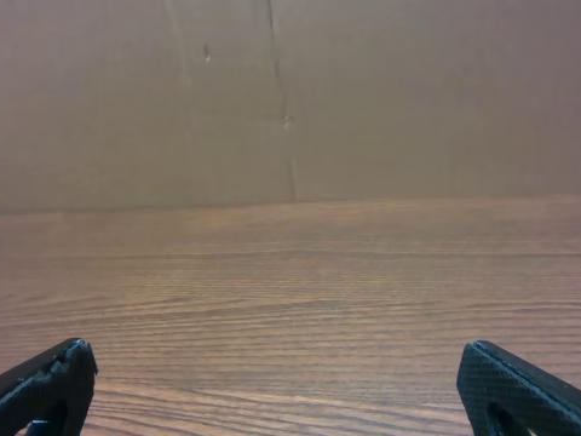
How much more distant than point <462, 91> is point <219, 173>? Answer in cm.
10.8 centimeters
Are the camera and the brown cardboard wall at pixel <280, 97> separated by more than 30 centimeters? Answer yes or no.
yes
quick check: point <57, 374> or point <461, 64> closer to cam?
point <57, 374>
Am I right that point <367, 59> is closer to the camera than point <286, 280>, or not? Answer yes or no.
no
Q: distance between the brown cardboard wall at pixel <280, 97> and point <461, 64>? Answer in cm.
24.7 centimeters
